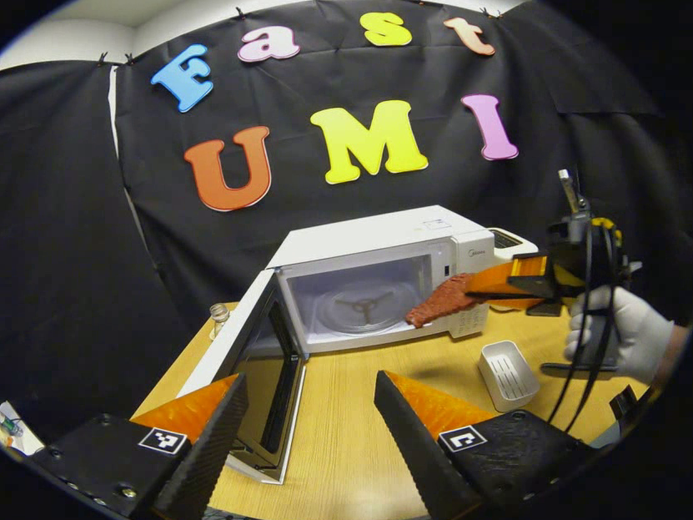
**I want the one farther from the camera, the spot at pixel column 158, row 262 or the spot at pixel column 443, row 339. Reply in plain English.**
When the spot at pixel column 158, row 262 and the spot at pixel column 443, row 339 are compared by camera distance, the farther is the spot at pixel column 158, row 262.

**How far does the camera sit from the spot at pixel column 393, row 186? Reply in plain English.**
In camera coordinates, the spot at pixel column 393, row 186 has a depth of 83.5 centimeters.

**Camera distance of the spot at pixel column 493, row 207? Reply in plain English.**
The z-distance from the camera to the spot at pixel column 493, row 207 is 83.2 centimeters.

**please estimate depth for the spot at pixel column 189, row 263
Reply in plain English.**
Along the camera's viewing axis, the spot at pixel column 189, row 263 is 83.7 centimeters out.

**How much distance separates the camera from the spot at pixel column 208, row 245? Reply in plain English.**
In camera coordinates, the spot at pixel column 208, row 245 has a depth of 82.1 centimeters.

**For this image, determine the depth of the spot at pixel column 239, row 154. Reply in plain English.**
In camera coordinates, the spot at pixel column 239, row 154 has a depth of 75.6 centimeters.

